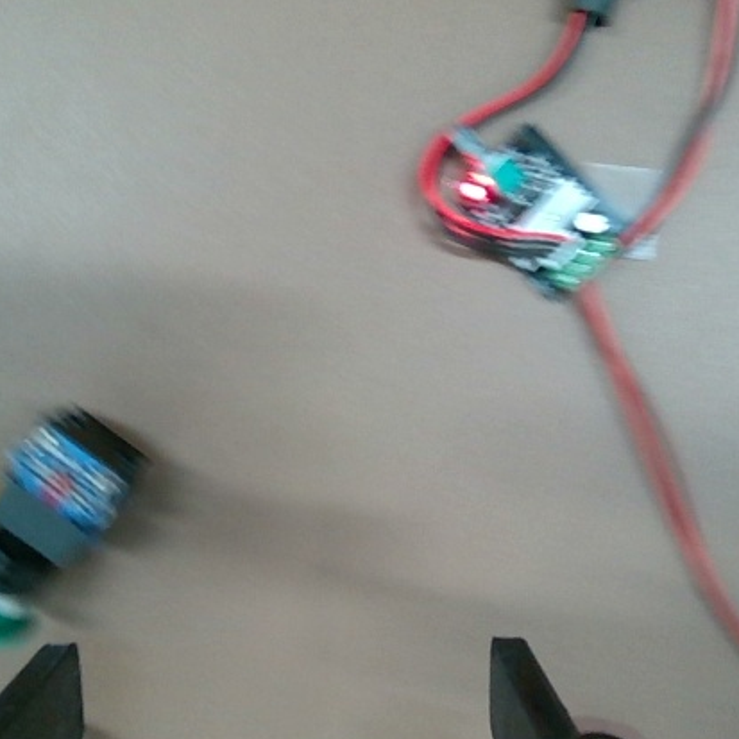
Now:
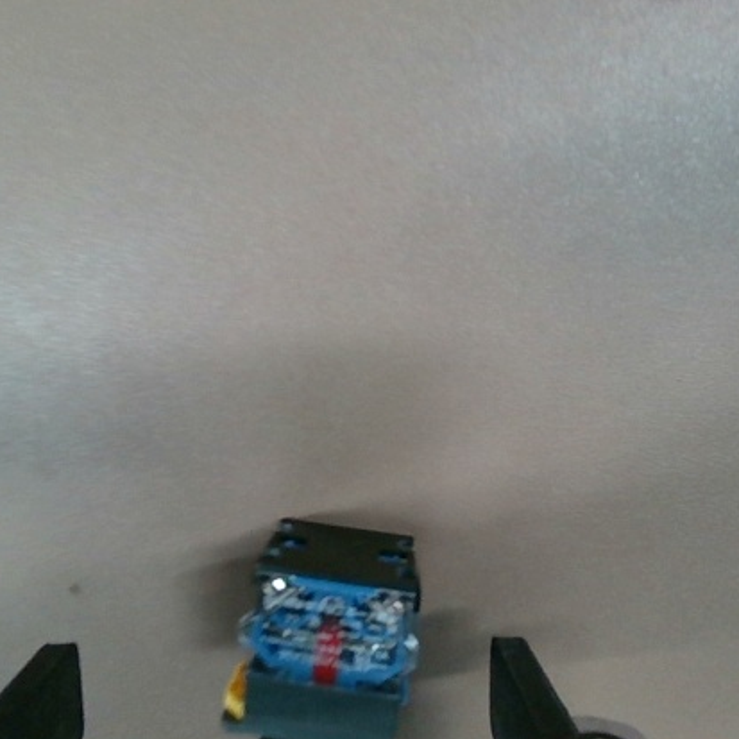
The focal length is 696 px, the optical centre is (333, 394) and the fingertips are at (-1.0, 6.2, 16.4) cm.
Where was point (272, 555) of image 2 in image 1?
[55, 418]
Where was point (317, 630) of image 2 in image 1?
[57, 472]
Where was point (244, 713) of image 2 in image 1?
out of view
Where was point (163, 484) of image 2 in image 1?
[16, 346]
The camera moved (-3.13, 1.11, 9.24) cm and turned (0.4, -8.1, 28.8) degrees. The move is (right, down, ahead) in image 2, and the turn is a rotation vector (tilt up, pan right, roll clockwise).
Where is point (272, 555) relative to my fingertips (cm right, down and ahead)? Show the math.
Same point in image 1: (55, 418)
Lens distortion: small
Corrected for the turn = (55, 418) rotated by (-0.4, 8.1, -28.8) degrees = (204, 524)
Disparity in x = 204 - 272 = -68 px
Pixels from centre = 204 - 333 = -129 px
Depth = (focal length × move right - pixels from centre × move ahead) / disparity = (696 × (-3.13) - (-129) × 9.24) / (-68) = (-2178.48 - (-1191.96)) / (-68) = -986.52 / (-68) = 14.5 cm
Right of the camera = (x - centre x) × depth / focal length = (272 - 333) × 14.5 / 696 = -1.3 cm
Down from the camera = (y - centre y) × depth / focal length = (555 - 394) × 14.5 / 696 = 3.4 cm
Offset = (right, down, depth) - fingertips = (-1.3, 3.4, 14.5) - (-1.0, 6.2, 16.4) = (-0.3, -2.8, -1.9) cm
Would the fingertips close on that exact spot? no
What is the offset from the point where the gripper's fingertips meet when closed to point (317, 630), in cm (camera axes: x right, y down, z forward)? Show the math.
Same point in image 1: (57, 472)
Lens distortion: small
Corrected for the turn = (57, 472) rotated by (-0.4, 8.1, -28.8) degrees = (230, 569)
Disparity in x = 230 - 317 = -87 px
Pixels from centre = 230 - 333 = -103 px
Depth = (focal length × move right - pixels from centre × move ahead) / disparity = (696 × (-3.13) - (-103) × 9.24) / (-87) = (-2178.48 - (-951.72)) / (-87) = -1226.76 / (-87) = 14.1 cm
Right of the camera = (x - centre x) × depth / focal length = (317 - 333) × 14.1 / 696 = -0.3 cm
Down from the camera = (y - centre y) × depth / focal length = (630 - 394) × 14.1 / 696 = 4.8 cm
Offset = (right, down, depth) - fingertips = (-0.3, 4.8, 14.1) - (-1.0, 6.2, 16.4) = (0.7, -1.4, -2.3) cm
Would the fingertips close on that exact spot? maybe
